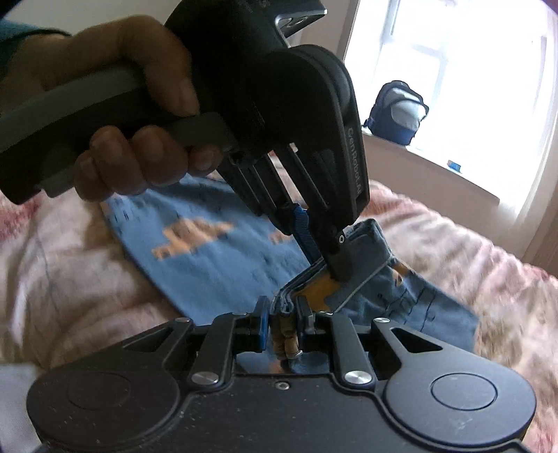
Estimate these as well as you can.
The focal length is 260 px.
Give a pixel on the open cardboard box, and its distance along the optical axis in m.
I'd need a view that shows the open cardboard box, and this one doesn't.
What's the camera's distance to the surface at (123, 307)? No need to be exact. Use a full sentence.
Relative to the camera, the surface at (123, 307) sits at a depth of 0.18 metres.
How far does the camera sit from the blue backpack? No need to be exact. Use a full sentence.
From the viewpoint of this photo, the blue backpack is 1.38 metres away.
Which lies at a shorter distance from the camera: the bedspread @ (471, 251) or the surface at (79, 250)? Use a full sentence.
In this photo, of the bedspread @ (471, 251) and the surface at (79, 250), the one closer to the camera is the surface at (79, 250).
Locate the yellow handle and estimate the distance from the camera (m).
I can't tell, because I don't see any yellow handle.
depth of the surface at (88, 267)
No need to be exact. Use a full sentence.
The distance between the lens and the surface at (88, 267) is 0.20 metres.
